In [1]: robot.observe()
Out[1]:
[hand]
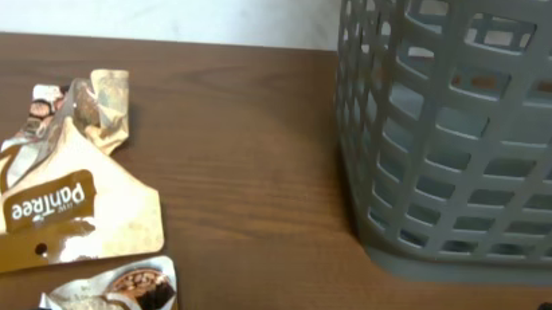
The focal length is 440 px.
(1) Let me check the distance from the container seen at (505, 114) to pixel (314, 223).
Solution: 18.2 cm.
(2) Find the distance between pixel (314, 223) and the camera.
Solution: 34.9 cm.
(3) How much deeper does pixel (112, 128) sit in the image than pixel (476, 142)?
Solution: 16.6 cm.
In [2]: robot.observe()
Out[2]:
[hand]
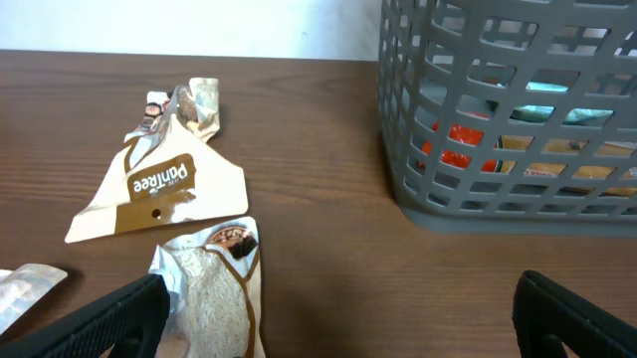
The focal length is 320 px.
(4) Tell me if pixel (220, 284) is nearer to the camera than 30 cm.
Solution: Yes.
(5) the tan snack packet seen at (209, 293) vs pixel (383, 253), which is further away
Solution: Pixel (383, 253).
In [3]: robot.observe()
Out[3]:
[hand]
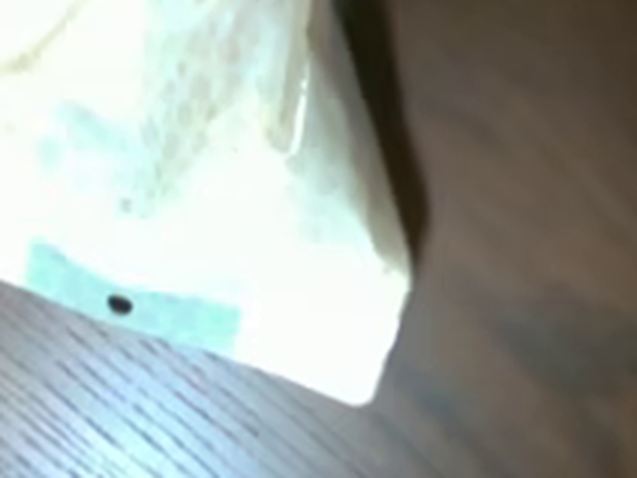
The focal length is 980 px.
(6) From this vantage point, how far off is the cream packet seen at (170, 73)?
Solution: 25.7 cm.
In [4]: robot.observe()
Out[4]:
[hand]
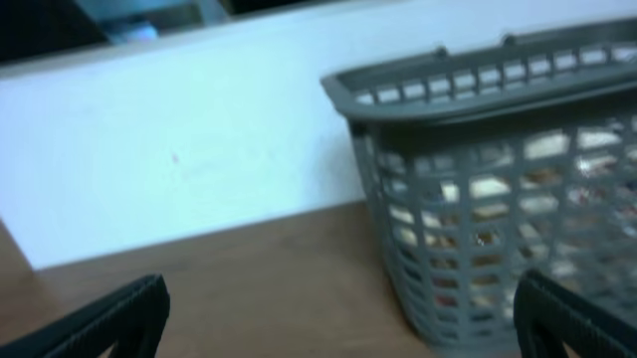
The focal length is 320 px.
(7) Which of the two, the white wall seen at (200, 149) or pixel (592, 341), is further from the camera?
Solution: The white wall seen at (200, 149).
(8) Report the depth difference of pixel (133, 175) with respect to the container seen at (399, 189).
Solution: 37.0 cm.
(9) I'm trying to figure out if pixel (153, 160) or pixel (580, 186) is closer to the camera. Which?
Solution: Pixel (580, 186).
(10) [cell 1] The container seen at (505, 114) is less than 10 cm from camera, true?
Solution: No.
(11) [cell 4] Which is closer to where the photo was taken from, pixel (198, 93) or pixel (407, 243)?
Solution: Pixel (407, 243).
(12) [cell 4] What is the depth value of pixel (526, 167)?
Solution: 21.0 cm.
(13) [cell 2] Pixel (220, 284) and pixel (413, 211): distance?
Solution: 18.3 cm.
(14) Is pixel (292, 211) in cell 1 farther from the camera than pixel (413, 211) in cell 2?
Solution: Yes.
